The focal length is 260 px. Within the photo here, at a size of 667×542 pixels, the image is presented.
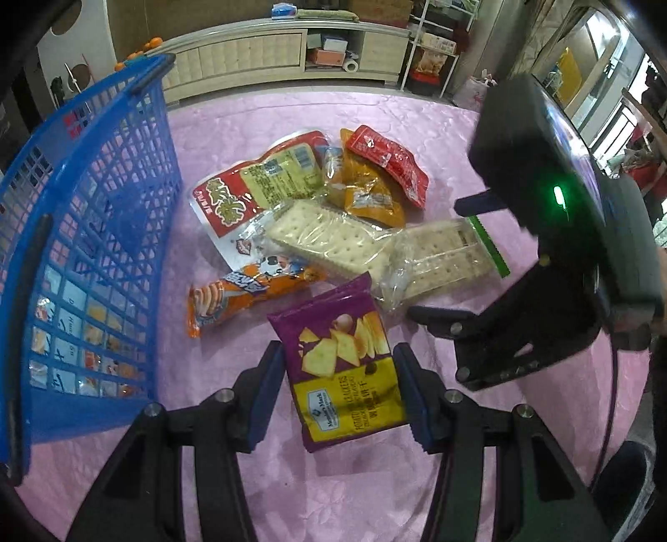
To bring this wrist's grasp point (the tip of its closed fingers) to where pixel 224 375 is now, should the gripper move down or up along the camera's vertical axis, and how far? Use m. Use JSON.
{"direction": "down", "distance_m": 0.021}

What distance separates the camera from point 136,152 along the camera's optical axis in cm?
9.7

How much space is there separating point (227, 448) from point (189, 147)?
0.278 meters

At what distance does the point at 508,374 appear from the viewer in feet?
0.289

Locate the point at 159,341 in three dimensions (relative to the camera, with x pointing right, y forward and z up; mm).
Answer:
(-117, 134, -40)

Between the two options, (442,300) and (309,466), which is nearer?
(309,466)

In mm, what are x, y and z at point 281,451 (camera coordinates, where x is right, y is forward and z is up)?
(-32, 118, -97)

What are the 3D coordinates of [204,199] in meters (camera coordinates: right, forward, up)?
(-0.089, 0.149, 0.054)

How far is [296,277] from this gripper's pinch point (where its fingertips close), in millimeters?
46

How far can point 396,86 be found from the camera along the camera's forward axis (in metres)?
1.185

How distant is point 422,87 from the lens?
113.6 centimetres

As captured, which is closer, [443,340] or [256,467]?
[256,467]

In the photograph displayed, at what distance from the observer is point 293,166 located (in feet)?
0.601

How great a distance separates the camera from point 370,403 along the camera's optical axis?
0.318ft

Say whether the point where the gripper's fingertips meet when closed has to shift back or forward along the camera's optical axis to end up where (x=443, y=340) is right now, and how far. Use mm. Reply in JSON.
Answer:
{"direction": "forward", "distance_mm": 28}

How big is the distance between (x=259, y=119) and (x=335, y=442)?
307 mm

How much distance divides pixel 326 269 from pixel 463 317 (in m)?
0.081

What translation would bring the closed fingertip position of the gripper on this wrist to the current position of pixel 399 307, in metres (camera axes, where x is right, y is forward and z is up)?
(0.041, 0.033, 0.017)

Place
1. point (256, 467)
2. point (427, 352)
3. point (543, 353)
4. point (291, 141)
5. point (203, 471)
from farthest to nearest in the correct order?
point (291, 141)
point (427, 352)
point (256, 467)
point (543, 353)
point (203, 471)

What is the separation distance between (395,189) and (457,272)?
0.258 ft

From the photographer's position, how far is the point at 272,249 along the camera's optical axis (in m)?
0.148

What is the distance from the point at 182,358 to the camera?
5.22 inches

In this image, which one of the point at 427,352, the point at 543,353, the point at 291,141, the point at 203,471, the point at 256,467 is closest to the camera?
the point at 203,471

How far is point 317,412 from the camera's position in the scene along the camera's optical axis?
0.325 ft

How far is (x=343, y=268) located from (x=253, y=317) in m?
0.062

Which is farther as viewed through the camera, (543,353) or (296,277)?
(296,277)

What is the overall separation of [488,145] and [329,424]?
0.114m
